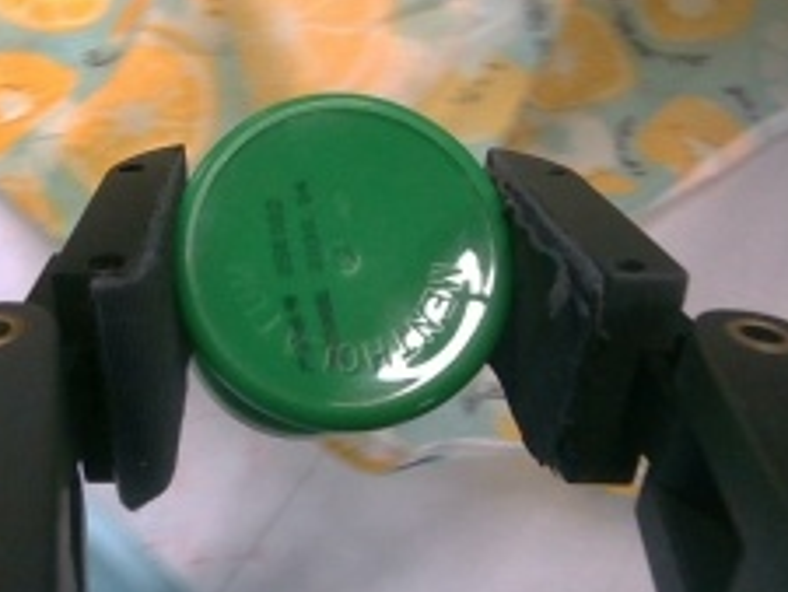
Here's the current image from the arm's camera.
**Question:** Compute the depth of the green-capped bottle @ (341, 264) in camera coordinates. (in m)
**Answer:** roughly 0.079 m

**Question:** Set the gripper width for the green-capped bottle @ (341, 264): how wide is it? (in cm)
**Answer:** roughly 3.6 cm

